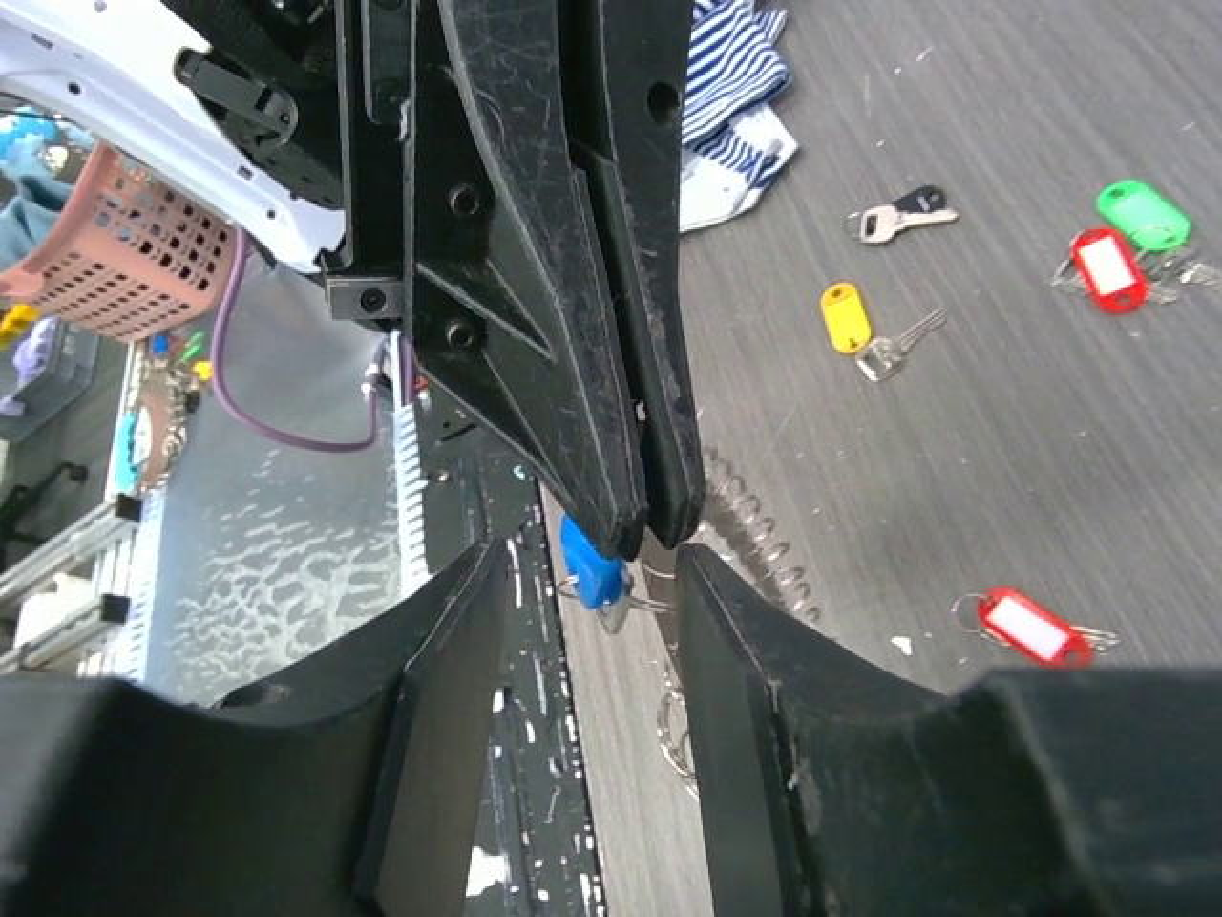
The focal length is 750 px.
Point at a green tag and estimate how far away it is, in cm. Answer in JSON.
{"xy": [1131, 205], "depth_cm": 37.2}
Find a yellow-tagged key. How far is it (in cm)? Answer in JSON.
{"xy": [850, 333], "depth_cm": 42.9}
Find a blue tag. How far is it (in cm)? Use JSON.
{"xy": [600, 577], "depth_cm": 14.8}
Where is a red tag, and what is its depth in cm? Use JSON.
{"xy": [1100, 253], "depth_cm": 37.0}
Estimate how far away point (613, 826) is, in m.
0.412
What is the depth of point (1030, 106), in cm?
42.2
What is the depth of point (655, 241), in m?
0.134
